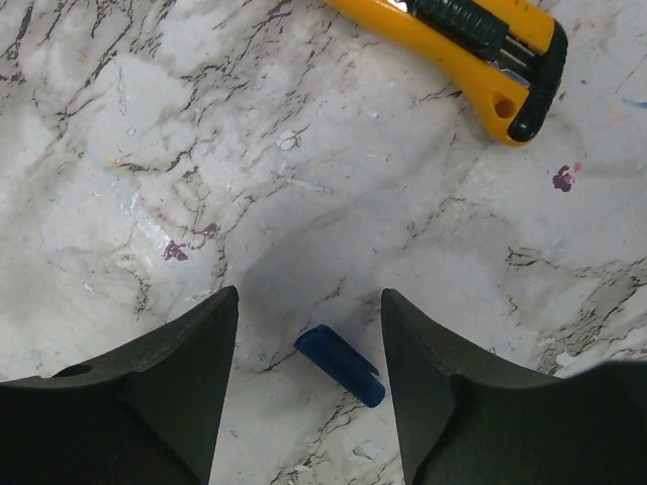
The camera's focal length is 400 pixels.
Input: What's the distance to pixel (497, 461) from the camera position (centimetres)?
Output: Pixel (497, 461) sits about 5.5 centimetres away.
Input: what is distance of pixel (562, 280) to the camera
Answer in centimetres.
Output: I'd estimate 15.9 centimetres.
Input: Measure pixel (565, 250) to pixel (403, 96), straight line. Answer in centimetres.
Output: They're about 8.8 centimetres apart.
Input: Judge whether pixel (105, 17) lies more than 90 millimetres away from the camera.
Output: yep
